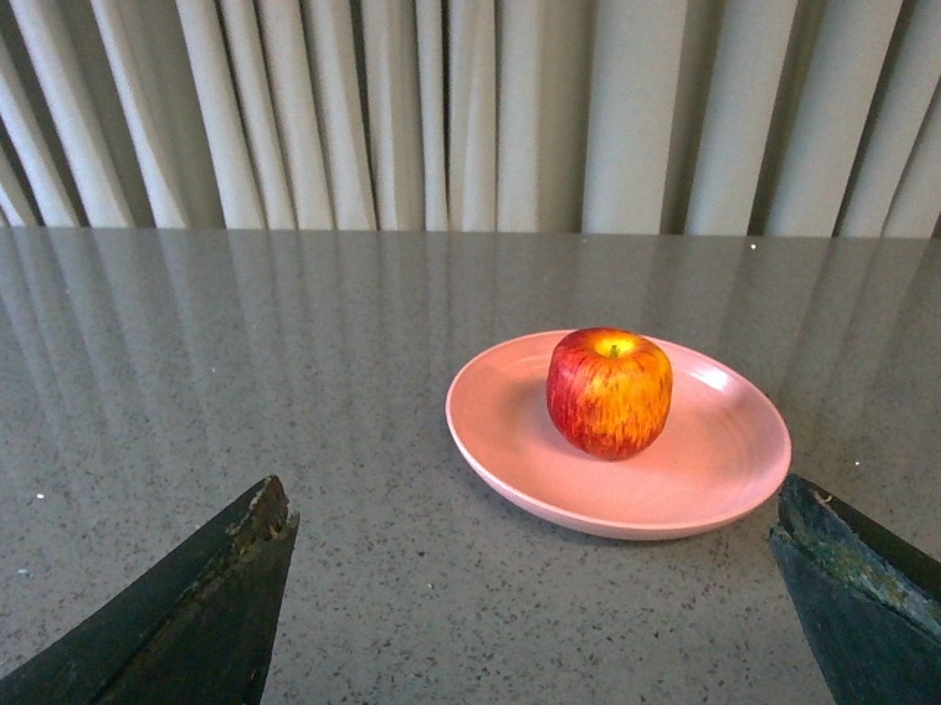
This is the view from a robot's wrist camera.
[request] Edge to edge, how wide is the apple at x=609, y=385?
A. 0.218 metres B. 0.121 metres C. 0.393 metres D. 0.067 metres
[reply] D.
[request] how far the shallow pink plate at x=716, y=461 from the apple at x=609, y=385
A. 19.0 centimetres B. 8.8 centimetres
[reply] B.
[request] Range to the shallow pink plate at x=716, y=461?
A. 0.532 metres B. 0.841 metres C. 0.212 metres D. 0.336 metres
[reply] D.
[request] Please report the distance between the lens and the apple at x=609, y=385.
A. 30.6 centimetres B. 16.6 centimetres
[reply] A.
